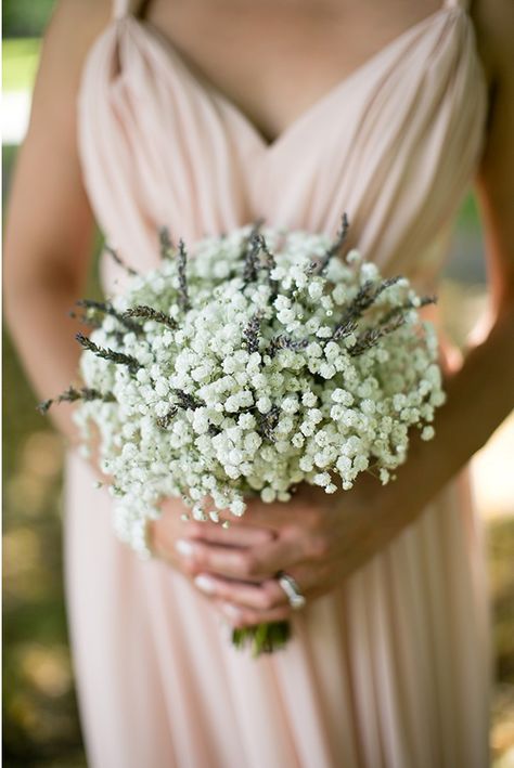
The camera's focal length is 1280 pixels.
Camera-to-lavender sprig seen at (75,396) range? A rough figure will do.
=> 943mm
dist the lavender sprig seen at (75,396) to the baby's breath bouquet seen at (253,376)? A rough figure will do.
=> 159mm
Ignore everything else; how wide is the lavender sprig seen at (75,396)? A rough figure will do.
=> 10mm
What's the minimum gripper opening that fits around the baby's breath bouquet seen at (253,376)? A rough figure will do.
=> 277mm
